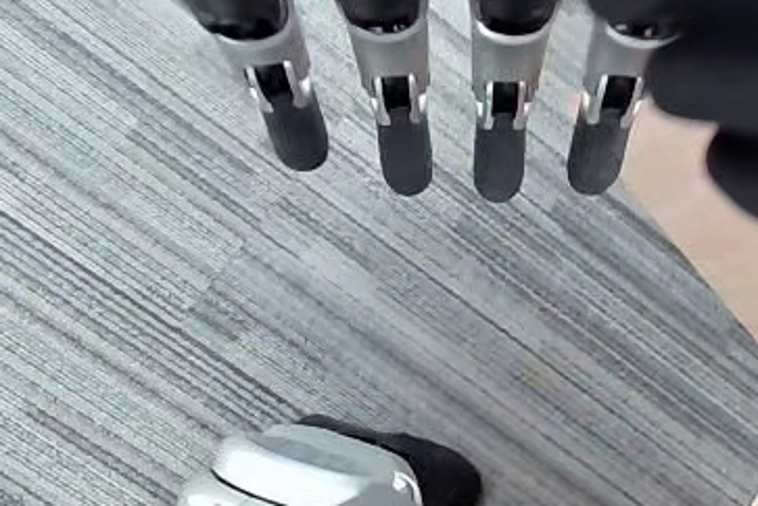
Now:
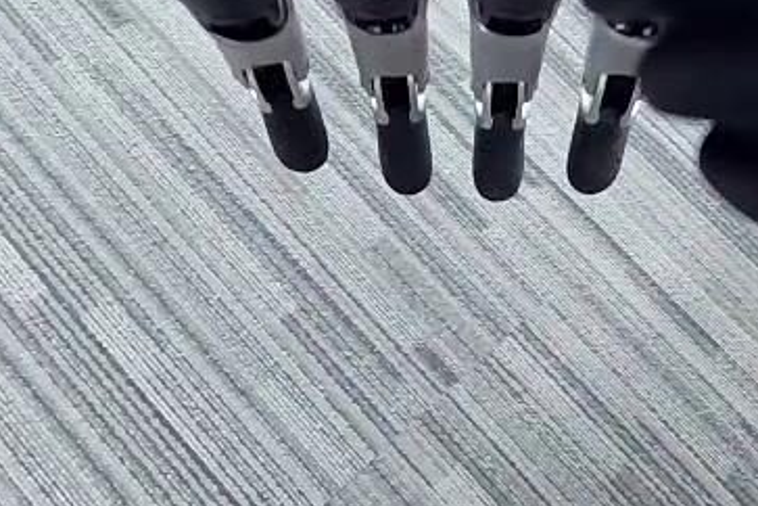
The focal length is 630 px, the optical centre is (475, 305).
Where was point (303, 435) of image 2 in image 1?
[175, 234]
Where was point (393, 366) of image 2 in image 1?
[243, 163]
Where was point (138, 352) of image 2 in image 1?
[1, 186]
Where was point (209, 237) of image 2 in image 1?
[35, 68]
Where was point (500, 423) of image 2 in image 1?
[350, 197]
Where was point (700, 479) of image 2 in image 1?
[531, 216]
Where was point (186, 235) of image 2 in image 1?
[11, 69]
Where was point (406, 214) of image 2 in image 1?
hidden
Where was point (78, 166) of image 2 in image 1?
out of view
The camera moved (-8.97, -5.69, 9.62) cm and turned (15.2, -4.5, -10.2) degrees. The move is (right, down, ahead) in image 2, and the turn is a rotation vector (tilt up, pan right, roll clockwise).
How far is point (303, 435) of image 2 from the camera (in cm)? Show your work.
Same point in image 1: (175, 234)
Lens distortion: small
With the camera's turn undone = (175, 234) rotated by (-15.2, 4.5, 10.2) degrees = (237, 355)
Disparity in y = 355 - 435 = -80 px
Pixels from centre = 355 - 305 = 50 px
Depth = (focal length * move down - pixels from centre * move ahead) / disparity = (630 * (-5.69) - 50 * 9.62) / (-80) = (-3584.7 - 481) / (-80) = -4065.7 / (-80) = 50.8 cm
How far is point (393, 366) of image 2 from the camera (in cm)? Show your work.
Same point in image 1: (243, 163)
Lens distortion: small
With the camera's turn undone = (243, 163) rotated by (-15.2, 4.5, 10.2) degrees = (316, 301)
Disparity in x = 316 - 393 = -77 px
Pixels from centre = 316 - 475 = -159 px
Depth = (focal length * move right - pixels from centre * move ahead) / disparity = (630 * (-8.97) - (-159) * 9.62) / (-77) = (-5651.1 - (-1529.58)) / (-77) = -4121.52 / (-77) = 53.5 cm
